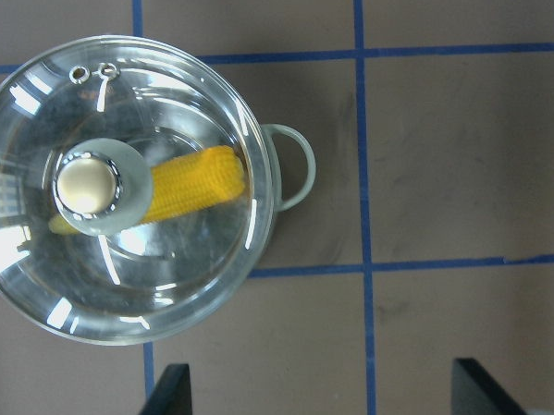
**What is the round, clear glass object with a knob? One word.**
Lid

**Estimate the distance that separates the spot at pixel (273, 269) and the pot handle near (299, 165). Use cm. Leave out the unit.**
11.4

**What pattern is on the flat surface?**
Blue grid lines

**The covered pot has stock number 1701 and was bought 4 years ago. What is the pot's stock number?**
Stock number 1701

**Quick one: depth of the pot handle near (299, 165)? Use cm. Leave out the unit.**
45.6

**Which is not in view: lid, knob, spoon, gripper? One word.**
Spoon

**In this picture, how far from the camera is the lid near (173, 286)? Use cm. Leave out the unit.**
40.6

